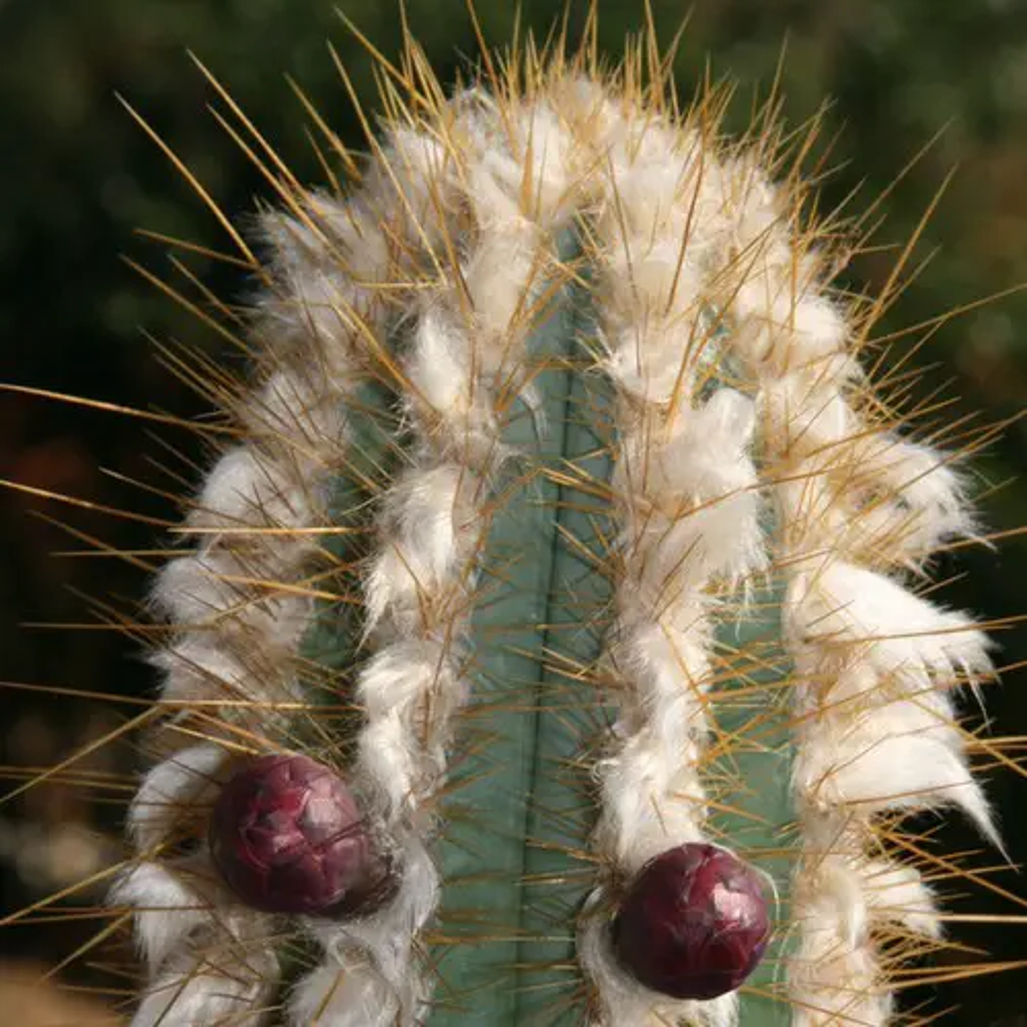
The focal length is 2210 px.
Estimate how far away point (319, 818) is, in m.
0.293
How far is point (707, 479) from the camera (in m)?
0.307
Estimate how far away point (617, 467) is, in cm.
31.1
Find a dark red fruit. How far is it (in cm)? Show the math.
Location: (296, 841)
Opposite edges: (222, 789), (383, 900)
Size in pixels = √((383 − 222)² + (900 − 789)²) = 196 px
Actual size ≈ 2.6 cm
Depth = focal length × actual size ÷ size in pixels = 2210 × 2.6 ÷ 196 = 29.3 cm
